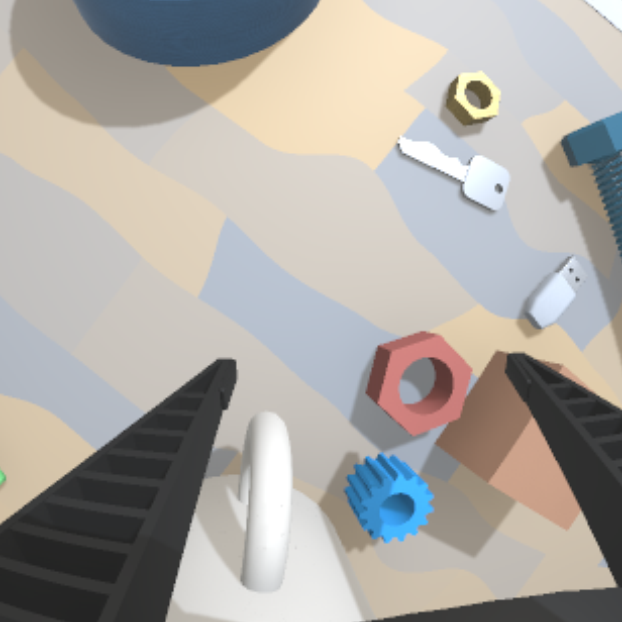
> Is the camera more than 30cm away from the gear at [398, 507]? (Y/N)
N
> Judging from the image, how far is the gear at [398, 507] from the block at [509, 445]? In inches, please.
My estimate is 2in.
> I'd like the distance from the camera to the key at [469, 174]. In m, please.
0.18m.
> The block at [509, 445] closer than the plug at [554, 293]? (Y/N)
Y
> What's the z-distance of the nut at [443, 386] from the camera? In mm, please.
177mm from the camera.
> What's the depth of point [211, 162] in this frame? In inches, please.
I'd say 7in.
